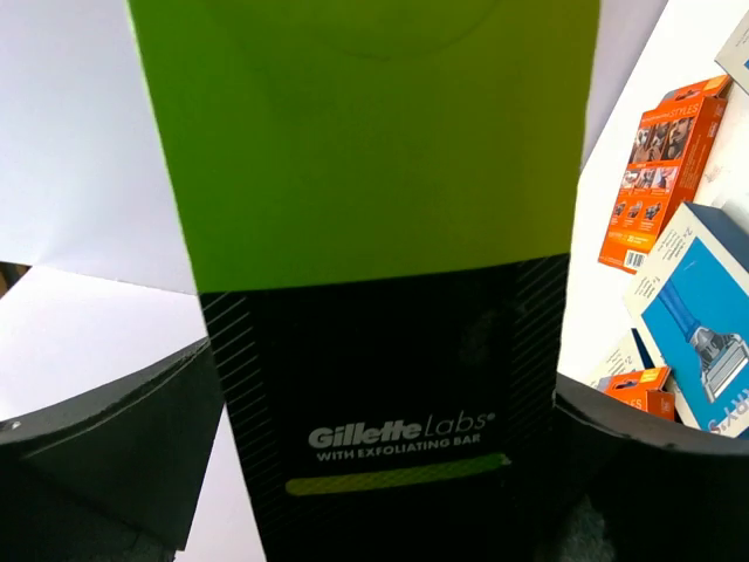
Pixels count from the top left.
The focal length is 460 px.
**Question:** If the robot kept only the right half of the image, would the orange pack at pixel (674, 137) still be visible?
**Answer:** yes

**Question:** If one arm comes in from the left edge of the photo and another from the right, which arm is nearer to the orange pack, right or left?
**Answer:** right

